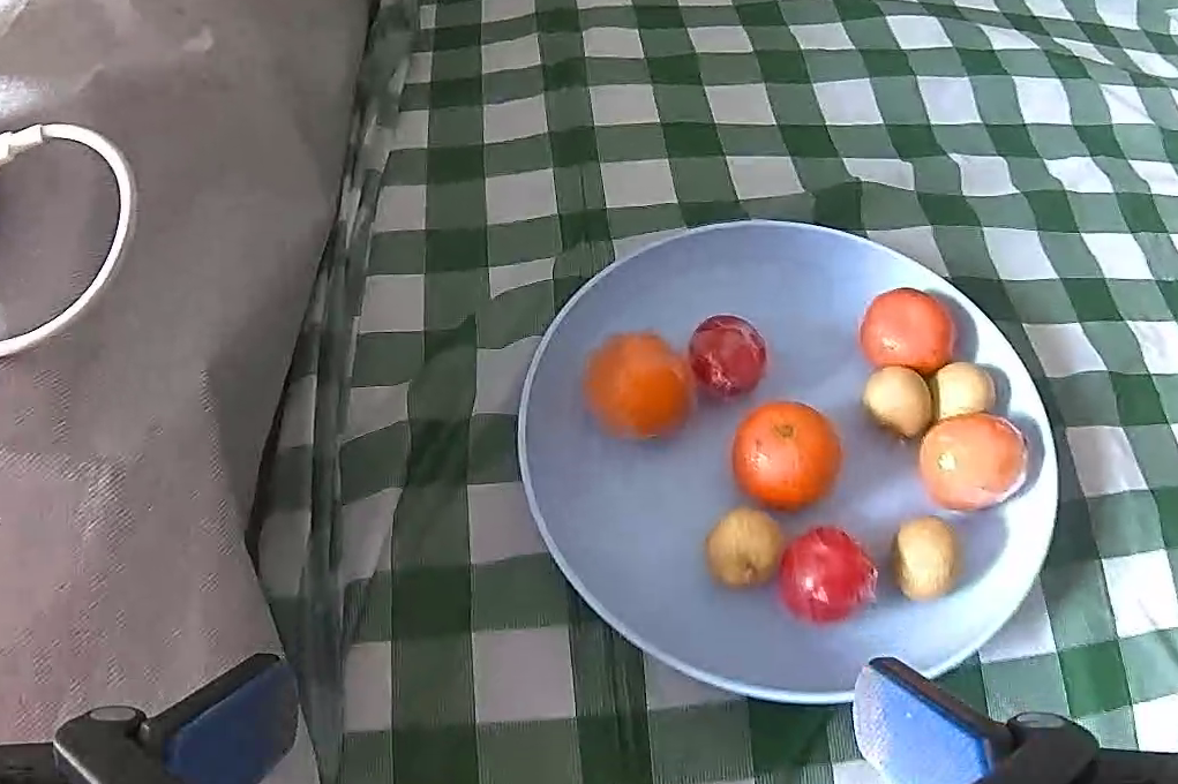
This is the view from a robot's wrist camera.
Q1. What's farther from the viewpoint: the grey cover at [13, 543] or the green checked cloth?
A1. The green checked cloth.

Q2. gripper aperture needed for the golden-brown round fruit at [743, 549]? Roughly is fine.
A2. 3 cm.

